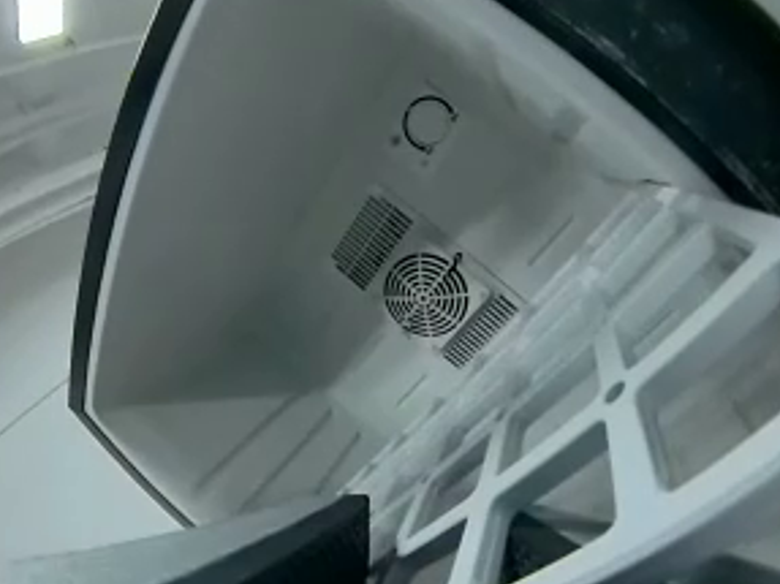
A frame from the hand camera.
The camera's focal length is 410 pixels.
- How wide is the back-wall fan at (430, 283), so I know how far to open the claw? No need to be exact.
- about 8 centimeters
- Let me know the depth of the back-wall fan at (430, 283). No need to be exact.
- about 37 centimeters
